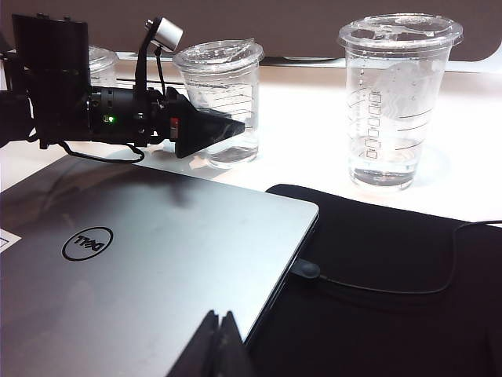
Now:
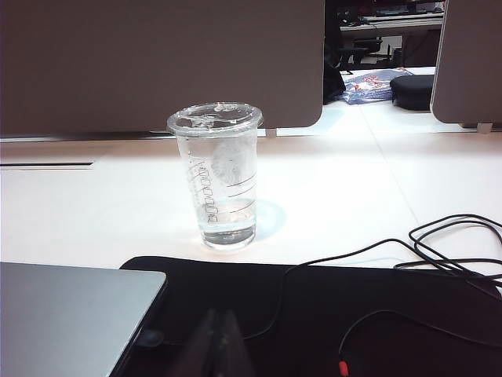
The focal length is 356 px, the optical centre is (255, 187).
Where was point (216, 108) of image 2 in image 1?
[397, 20]
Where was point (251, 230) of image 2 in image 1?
[410, 175]
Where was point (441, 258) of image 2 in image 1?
out of view
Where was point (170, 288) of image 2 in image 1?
[320, 222]
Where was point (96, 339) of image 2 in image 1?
[252, 258]
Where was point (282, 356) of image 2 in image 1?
[461, 322]
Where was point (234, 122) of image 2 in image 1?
[431, 34]
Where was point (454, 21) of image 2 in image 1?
out of view
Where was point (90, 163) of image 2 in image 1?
[228, 86]
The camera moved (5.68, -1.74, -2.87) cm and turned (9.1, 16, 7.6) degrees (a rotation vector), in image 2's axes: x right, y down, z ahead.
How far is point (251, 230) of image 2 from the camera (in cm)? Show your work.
Same point in image 1: (410, 175)
Lens distortion: small
With the camera's turn undone = (410, 175) rotated by (-9.1, -16, -7.6) degrees = (303, 218)
Disparity in x = 303 - 251 = 52 px
Pixels from centre = 303 - 255 = 48 px
Depth = (focal length * move right - pixels from centre * move ahead) / disparity = (356 * 5.68 - 48 * (-2.87)) / 52 = (2022.08 - (-137.76)) / 52 = 2159.84 / 52 = 41.5 cm
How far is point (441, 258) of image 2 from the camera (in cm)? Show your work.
Same point in image 1: out of view, so can't triangulate
Depth ≈ 36.9 cm
